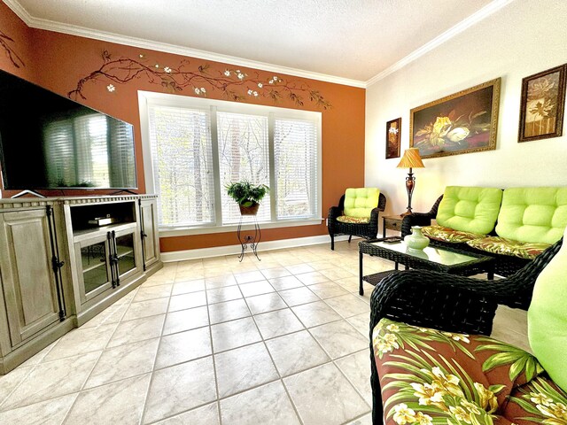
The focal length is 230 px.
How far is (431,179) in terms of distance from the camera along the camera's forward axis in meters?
3.01

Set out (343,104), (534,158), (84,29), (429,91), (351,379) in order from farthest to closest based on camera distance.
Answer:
(343,104) → (429,91) → (84,29) → (534,158) → (351,379)

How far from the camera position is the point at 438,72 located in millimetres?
2805

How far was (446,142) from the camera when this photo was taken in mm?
2777

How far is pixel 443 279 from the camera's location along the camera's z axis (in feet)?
2.62

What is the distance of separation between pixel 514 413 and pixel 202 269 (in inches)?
105

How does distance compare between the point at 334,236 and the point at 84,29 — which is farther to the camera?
the point at 334,236

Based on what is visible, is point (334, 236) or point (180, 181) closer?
point (180, 181)

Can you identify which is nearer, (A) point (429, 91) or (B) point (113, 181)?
(B) point (113, 181)

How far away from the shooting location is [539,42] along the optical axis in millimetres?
1972

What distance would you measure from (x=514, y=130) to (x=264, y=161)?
108 inches

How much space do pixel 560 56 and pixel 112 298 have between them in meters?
4.20

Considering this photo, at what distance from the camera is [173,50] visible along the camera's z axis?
281 centimetres

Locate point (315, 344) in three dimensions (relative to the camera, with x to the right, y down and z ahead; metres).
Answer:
(0.19, 0.79, 1.37)

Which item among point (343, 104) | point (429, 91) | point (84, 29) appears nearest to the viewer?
point (84, 29)

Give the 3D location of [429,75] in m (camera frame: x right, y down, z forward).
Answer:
(1.85, -1.74, 2.91)

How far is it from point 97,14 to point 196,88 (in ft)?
3.44

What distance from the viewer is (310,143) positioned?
3.63 metres

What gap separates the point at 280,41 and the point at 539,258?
9.95ft

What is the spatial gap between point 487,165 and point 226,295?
296 centimetres

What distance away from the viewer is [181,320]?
1.68 metres

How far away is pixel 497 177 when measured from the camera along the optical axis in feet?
7.70

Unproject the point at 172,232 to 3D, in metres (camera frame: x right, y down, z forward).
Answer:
(-1.45, 0.26, 2.98)
